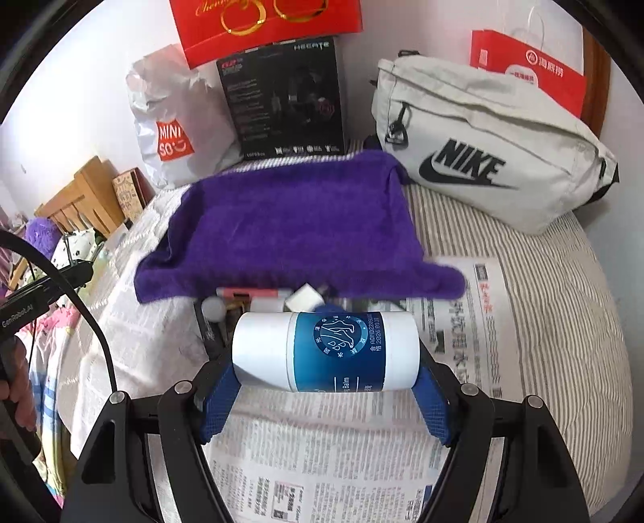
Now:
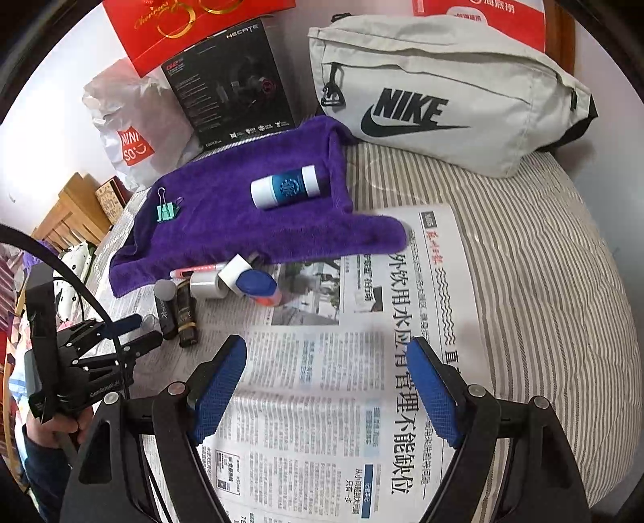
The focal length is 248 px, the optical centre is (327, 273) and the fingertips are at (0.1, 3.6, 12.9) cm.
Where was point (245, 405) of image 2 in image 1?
[318, 438]
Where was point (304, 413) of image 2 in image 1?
[379, 444]
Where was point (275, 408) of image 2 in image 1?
[350, 441]
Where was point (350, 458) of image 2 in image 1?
[414, 481]
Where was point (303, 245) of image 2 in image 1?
[374, 284]
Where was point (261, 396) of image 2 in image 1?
[335, 430]
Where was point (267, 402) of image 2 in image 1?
[343, 435]
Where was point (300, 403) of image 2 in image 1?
[376, 435]
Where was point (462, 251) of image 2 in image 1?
[507, 303]
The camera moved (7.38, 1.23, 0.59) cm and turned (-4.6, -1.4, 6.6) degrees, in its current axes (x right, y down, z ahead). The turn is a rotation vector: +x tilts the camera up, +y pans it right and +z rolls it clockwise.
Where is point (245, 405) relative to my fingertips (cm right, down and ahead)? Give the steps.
Match in image 1: (318, 438)
Lens distortion: too large to triangulate
Estimated depth ≈ 16.6 cm
Right of the camera ≈ -6.4 cm
Down from the camera ≈ 10.2 cm
Offset = (right, down, depth) - fingertips = (-6.4, 10.2, 16.6) - (0.1, 3.6, 12.9) = (-6.5, 6.6, 3.7) cm
Between the fingers? no
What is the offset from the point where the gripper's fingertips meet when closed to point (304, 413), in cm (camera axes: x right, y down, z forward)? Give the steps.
Match in image 1: (379, 444)
Lens distortion: too large to triangulate
Estimated depth ≈ 15.8 cm
Right of the camera ≈ -1.6 cm
Down from the camera ≈ 10.1 cm
Offset = (right, down, depth) - fingertips = (-1.6, 10.1, 15.8) - (0.1, 3.6, 12.9) = (-1.7, 6.5, 2.9) cm
Between the fingers? no
